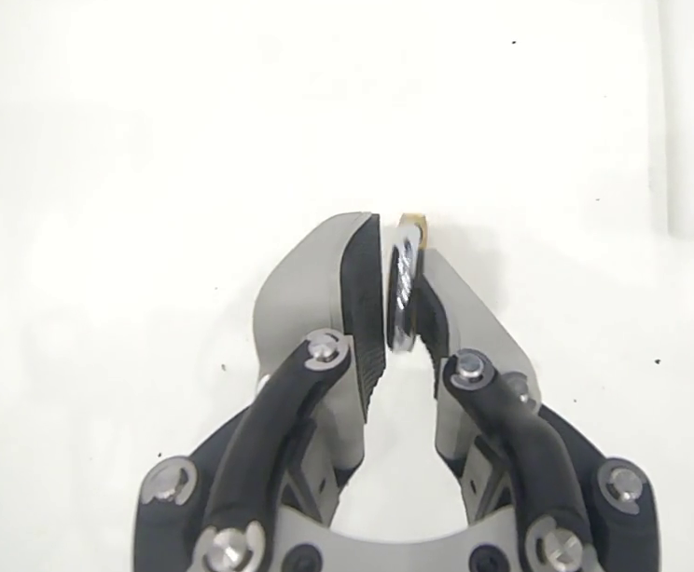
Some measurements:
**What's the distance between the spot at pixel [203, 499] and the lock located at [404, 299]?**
Around 6.1 cm

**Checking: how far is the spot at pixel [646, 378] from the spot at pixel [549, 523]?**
Around 13.8 cm

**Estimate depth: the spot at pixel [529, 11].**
Around 15.7 cm

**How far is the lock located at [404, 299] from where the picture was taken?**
Around 11.3 cm

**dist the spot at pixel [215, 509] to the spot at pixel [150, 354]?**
Around 14.3 cm

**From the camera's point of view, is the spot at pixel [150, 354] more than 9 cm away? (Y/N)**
Y

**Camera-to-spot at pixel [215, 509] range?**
Around 6.8 cm

